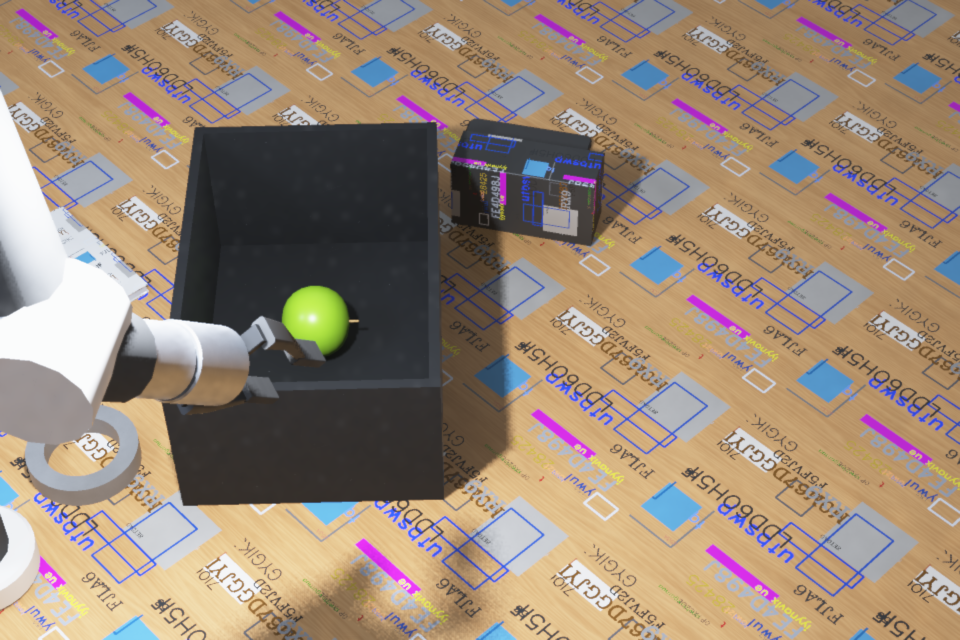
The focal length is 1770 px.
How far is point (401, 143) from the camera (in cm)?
191.1
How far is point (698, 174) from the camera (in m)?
2.097
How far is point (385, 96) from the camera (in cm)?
220.1
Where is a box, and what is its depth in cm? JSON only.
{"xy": [527, 187], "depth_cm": 197.2}
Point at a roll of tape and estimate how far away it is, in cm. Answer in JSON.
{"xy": [96, 481], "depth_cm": 175.3}
